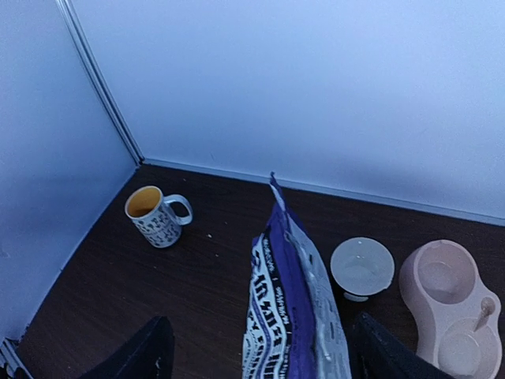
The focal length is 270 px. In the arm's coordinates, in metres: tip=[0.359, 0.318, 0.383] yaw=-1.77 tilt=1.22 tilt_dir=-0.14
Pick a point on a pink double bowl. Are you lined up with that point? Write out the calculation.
Pink double bowl: at (451, 304)
Spot straight below the gripper: (285, 367)
Offset right in the picture ~ 0.272 m
Offset up in the picture ~ 0.074 m
Picture right, in the arm's axes = (cos(yaw), sin(yaw)) = (cos(-1.77), sin(-1.77)) = (-0.198, -0.980)
Picture up, in the arm's axes = (-sin(yaw), cos(yaw)) = (0.980, -0.198)
Move = offset right * picture right + offset up * picture up = 0.272 * (-0.198, -0.980) + 0.074 * (0.980, -0.198) = (0.019, -0.281) m
Goal = tip + move = (0.359, 0.318) + (0.019, -0.281) = (0.378, 0.037) m
Distance to move = sqrt(0.019**2 + (-0.281)**2) = 0.282 m
Lined up (within 0.02 m)? 0.282 >= 0.02, so no
